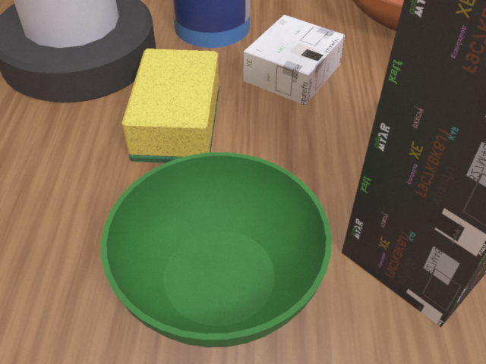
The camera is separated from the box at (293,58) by 40.6 cm.
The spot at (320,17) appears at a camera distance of 50.3 cm.
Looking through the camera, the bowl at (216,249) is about 31.9 cm away.
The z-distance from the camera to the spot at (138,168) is 36.9 cm.
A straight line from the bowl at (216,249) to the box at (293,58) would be 16.9 cm long.
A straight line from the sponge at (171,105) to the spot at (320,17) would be 21.7 cm long.
